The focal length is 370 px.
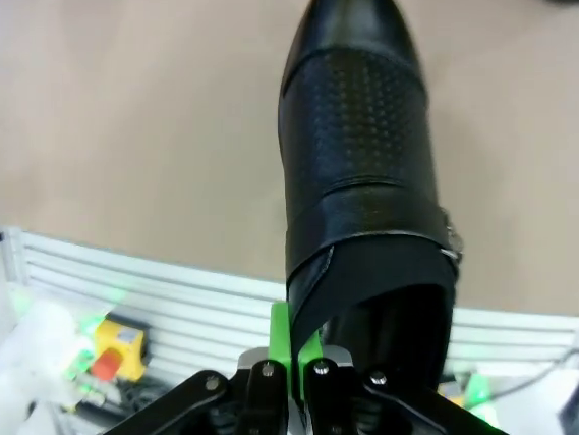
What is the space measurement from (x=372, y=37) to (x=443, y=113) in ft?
0.453

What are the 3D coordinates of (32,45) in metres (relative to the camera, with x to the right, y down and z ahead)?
(-0.258, -0.174, 0.277)

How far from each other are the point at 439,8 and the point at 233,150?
0.199 m

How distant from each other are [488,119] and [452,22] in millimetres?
82

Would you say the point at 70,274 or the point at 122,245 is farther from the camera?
the point at 70,274

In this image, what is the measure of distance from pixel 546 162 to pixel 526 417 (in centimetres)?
41.2

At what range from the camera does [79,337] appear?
1.748ft

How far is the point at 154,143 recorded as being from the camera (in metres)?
0.297

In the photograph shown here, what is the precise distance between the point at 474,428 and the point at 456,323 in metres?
0.450

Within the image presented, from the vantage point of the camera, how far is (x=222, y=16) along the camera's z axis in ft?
0.843

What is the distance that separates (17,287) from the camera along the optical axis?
55.2 cm

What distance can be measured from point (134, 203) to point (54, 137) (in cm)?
11.2

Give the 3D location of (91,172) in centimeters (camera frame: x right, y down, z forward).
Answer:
(-18.7, -4.3, 31.3)

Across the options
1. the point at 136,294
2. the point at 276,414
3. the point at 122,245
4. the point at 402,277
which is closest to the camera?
the point at 276,414

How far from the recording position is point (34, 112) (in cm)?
30.0

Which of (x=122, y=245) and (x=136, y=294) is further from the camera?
(x=136, y=294)

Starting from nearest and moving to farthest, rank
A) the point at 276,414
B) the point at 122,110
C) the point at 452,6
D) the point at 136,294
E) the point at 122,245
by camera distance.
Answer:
the point at 276,414
the point at 452,6
the point at 122,110
the point at 122,245
the point at 136,294

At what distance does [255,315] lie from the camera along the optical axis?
0.505 m

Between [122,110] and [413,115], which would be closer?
[413,115]

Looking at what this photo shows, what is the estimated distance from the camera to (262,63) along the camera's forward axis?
267 millimetres

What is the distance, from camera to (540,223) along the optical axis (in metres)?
0.278

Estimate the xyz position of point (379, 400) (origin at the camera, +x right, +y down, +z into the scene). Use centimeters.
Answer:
(2.5, 5.1, 9.3)

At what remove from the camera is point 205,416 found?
0.091 m
